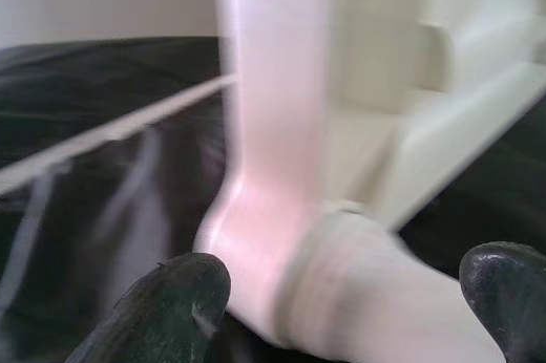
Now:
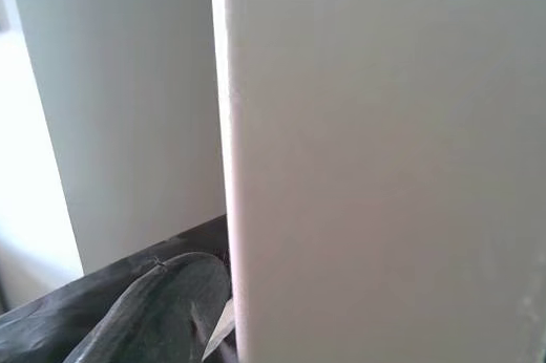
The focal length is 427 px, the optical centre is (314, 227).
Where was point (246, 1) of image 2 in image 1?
out of view
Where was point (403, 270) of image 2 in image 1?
out of view
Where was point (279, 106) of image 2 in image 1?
out of view
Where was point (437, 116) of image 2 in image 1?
out of view
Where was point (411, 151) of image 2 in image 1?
out of view
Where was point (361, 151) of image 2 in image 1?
out of view
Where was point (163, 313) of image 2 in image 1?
on the gripper
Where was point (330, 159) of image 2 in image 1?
out of view
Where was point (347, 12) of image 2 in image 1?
out of view
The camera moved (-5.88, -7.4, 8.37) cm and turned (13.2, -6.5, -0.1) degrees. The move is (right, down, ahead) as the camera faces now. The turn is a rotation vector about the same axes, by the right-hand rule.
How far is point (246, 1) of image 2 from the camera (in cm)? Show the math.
Same point in image 1: out of view, so can't triangulate
Depth ≈ 5.2 cm
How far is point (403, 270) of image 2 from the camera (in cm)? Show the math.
Same point in image 1: out of view, so can't triangulate
Depth ≈ 5.8 cm
